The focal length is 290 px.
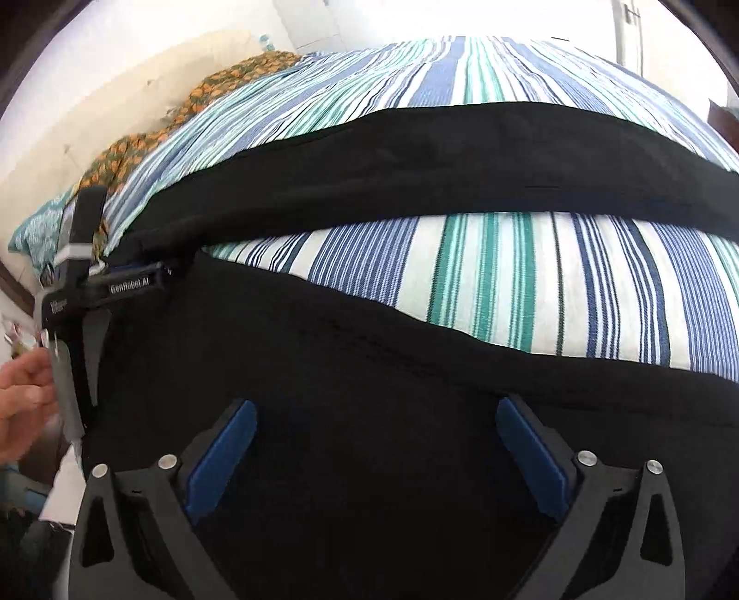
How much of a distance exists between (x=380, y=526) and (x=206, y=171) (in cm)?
45.1

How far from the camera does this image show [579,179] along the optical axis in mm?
121

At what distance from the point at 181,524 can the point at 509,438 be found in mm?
108

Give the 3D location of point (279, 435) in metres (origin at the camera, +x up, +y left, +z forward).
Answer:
(-0.056, 0.044, 0.120)

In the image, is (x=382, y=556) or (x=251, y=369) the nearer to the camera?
(x=382, y=556)

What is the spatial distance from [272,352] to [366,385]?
56 millimetres

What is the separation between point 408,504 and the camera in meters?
0.095

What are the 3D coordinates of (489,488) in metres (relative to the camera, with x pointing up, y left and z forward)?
(-0.067, -0.045, 0.091)

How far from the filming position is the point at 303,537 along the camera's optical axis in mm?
93

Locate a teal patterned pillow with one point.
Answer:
(41, 231)

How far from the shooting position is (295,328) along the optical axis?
5.85 inches

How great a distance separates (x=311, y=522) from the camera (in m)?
0.097

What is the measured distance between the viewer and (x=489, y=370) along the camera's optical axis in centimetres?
11.2

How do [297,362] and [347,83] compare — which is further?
[347,83]

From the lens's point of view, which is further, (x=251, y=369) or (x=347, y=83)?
(x=347, y=83)

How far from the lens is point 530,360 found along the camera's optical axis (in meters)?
0.107

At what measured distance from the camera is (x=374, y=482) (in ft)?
0.336

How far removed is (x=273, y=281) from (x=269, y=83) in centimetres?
107.5
